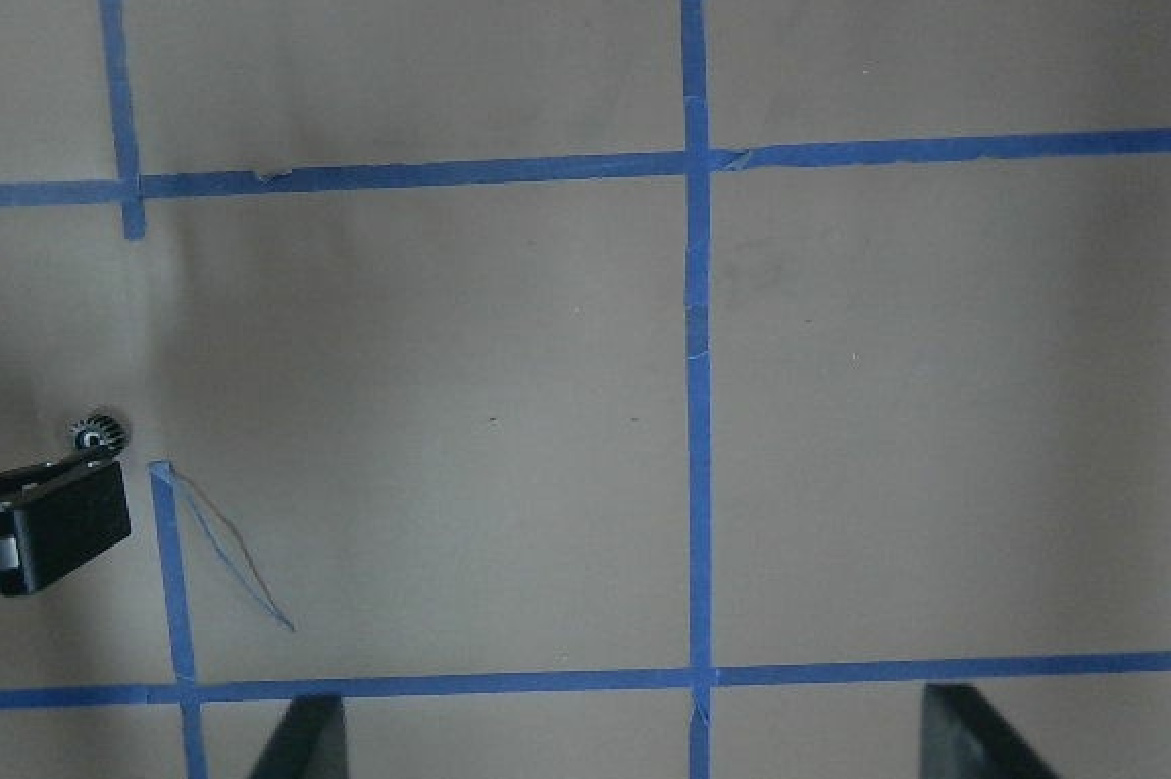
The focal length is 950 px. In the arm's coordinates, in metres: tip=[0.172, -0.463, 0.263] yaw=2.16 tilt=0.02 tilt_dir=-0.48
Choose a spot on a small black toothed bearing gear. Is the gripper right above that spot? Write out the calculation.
Small black toothed bearing gear: pixel (96, 429)
Going straight down, the gripper lands at: (595, 424)
Offset right in the image ≈ -0.225 m
Offset up in the image ≈ 0.002 m
Image right, in the arm's axes = (cos(yaw), sin(yaw)) = (cos(2.16), sin(2.16)) = (-0.556, 0.831)
Image up, in the arm's axes = (-sin(yaw), cos(yaw)) = (-0.831, -0.556)
Move = offset right · image right + offset up · image up = -0.225 · (-0.556, 0.831) + 0.002 · (-0.831, -0.556) = (0.123, -0.188) m
Target = tip + move = (0.172, -0.463) + (0.123, -0.188) = (0.295, -0.651) m
Length of the move = √(0.123² + (-0.188)²) = 0.225 m
Lined up (within 0.02 m)? 0.225 ≥ 0.02, so no
